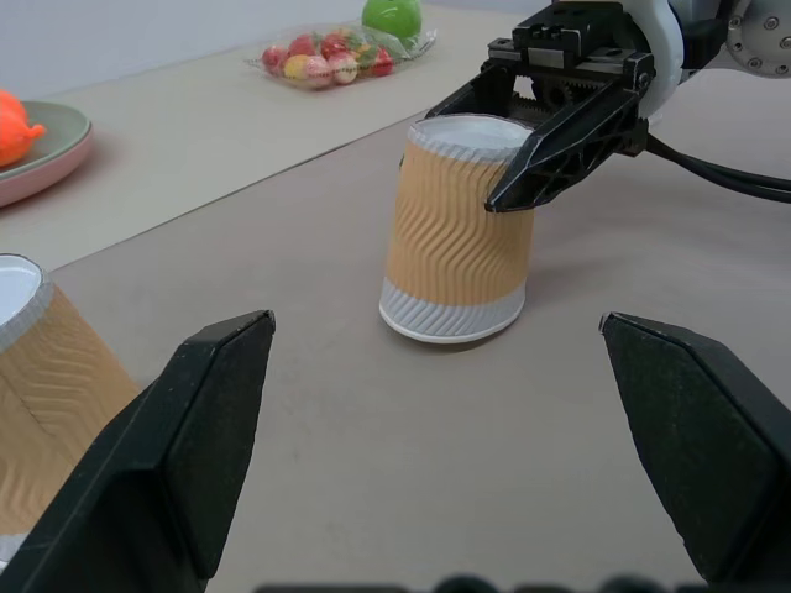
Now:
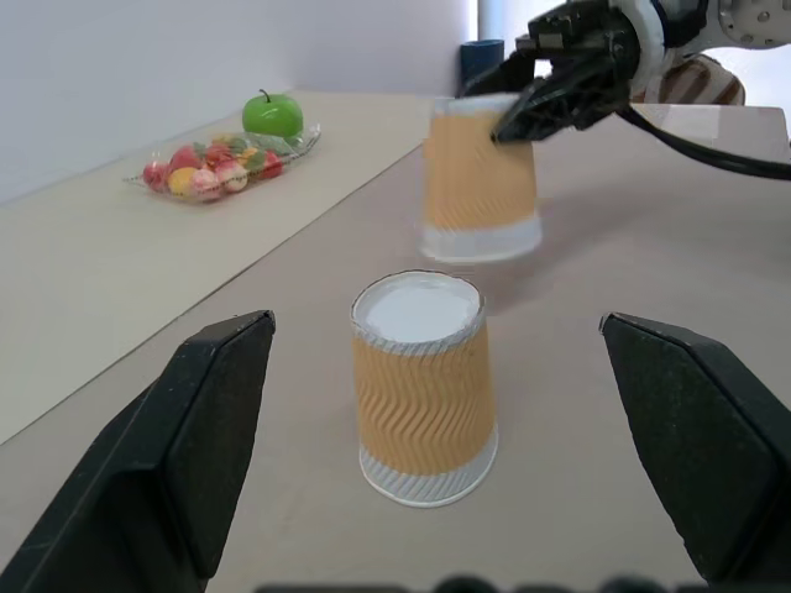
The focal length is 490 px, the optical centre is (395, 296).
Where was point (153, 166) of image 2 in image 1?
[272, 49]
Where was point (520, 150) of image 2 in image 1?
moved
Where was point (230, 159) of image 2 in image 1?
[344, 50]
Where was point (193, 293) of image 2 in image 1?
[287, 161]
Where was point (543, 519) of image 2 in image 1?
[562, 390]
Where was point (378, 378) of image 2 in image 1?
[432, 219]
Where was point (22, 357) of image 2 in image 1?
[138, 189]
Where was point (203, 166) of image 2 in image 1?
[317, 52]
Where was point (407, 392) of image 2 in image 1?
[456, 235]
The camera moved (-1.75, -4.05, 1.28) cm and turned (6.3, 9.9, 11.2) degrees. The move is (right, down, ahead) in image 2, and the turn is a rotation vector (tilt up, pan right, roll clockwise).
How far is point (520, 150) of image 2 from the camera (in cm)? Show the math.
Same point in image 1: it moved, so can't triangulate
Estimated depth ≈ 27.1 cm
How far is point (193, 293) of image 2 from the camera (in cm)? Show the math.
Same point in image 1: (287, 161)
Lens distortion: small
With the camera's turn undone = (287, 161) rotated by (-6.3, -9.9, -11.2) degrees = (177, 244)
Shift in y = 244 − 293 = -49 px
Pixels from centre = 244 − 296 = -52 px
Depth = (focal length × move down − pixels from centre × move ahead) ÷ shift = (490 × (-4.05) − (-52) × 1.28) ÷ (-49) = (-1984.5 − (-66.56)) ÷ (-49) = -1917.94 ÷ (-49) = 39.1 cm
